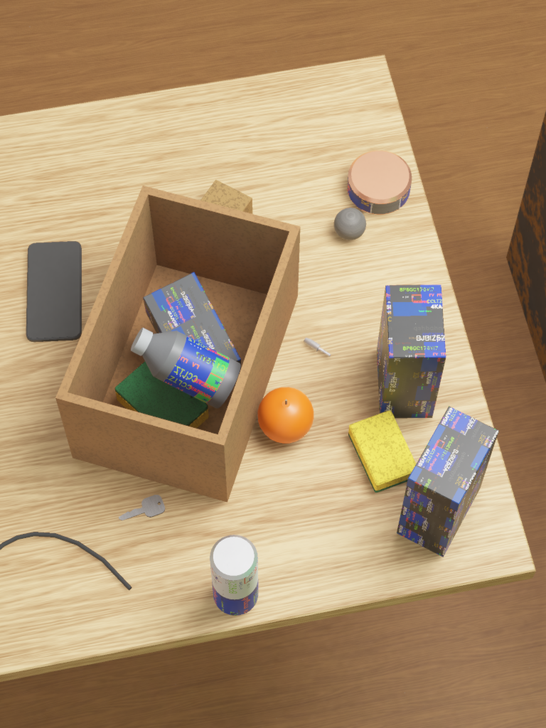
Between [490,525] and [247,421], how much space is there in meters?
0.319

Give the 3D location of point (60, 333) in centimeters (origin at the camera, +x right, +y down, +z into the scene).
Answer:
(-27.1, -3.9, 195.1)

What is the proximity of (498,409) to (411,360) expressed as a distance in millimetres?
915

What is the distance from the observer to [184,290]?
1.837 metres

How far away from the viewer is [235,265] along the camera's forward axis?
6.371 ft

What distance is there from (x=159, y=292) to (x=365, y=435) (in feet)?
1.000

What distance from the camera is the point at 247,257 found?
1.915 m

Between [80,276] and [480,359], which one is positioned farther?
[480,359]

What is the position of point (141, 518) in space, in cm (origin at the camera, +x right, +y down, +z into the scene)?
(-15.8, 18.6, 184.5)

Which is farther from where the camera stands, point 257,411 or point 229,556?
point 257,411

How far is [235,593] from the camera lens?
171.3cm

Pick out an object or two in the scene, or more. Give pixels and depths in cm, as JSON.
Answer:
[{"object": "ball", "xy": [350, 224], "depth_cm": 199.0}, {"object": "can", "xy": [379, 182], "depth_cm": 202.5}]

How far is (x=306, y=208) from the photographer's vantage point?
2.047 m

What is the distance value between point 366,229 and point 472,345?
2.379 feet

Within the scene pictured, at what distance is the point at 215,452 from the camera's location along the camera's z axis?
1729 mm

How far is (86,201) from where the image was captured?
2051mm

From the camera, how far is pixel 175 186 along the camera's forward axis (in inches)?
81.19

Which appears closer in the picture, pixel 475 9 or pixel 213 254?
pixel 213 254
